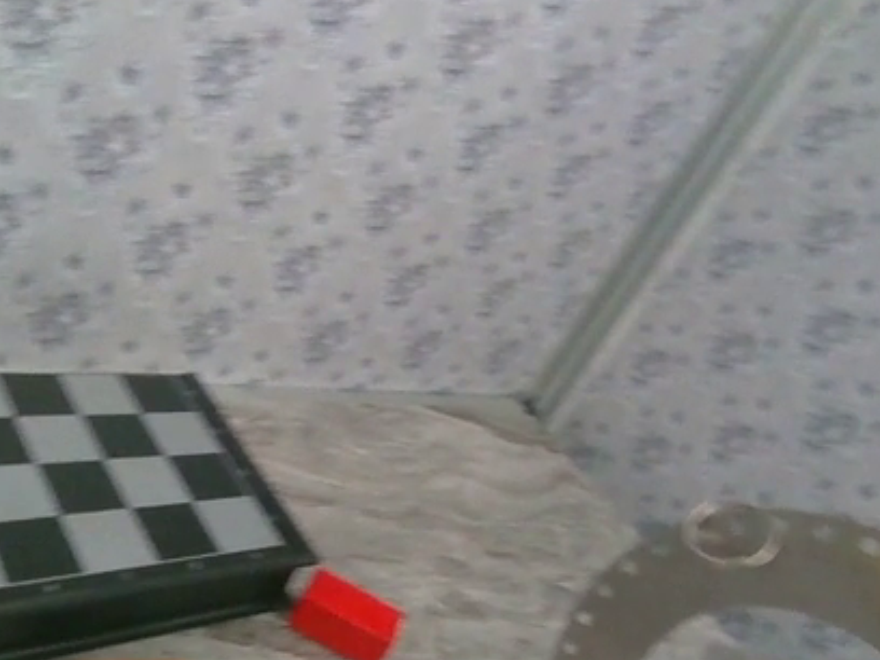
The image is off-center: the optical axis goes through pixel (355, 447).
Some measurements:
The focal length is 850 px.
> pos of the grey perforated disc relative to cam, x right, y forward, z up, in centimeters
(12.5, 21.9, -3.2)
